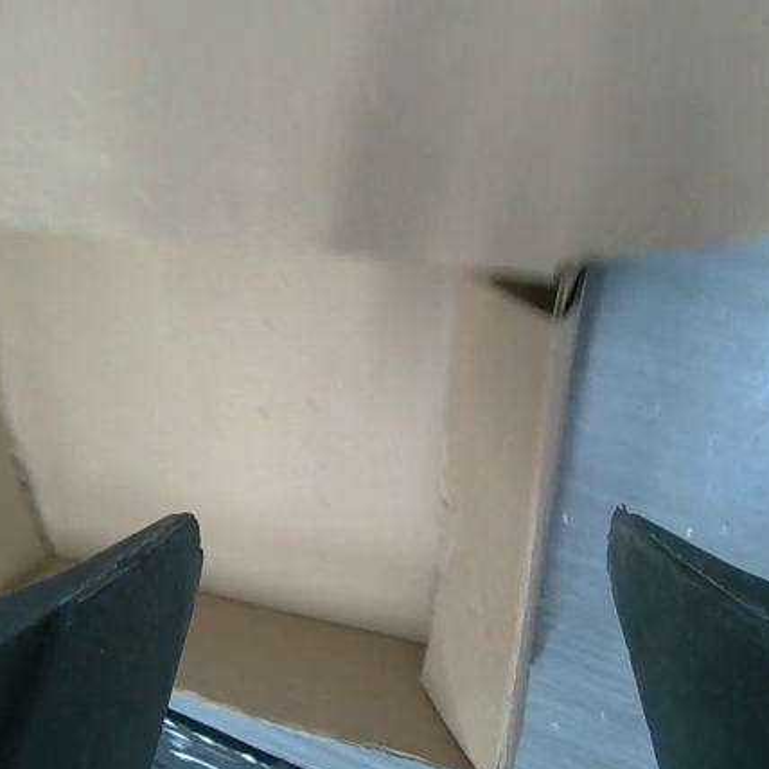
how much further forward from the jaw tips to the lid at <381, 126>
9.2 cm
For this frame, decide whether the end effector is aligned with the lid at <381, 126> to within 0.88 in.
no
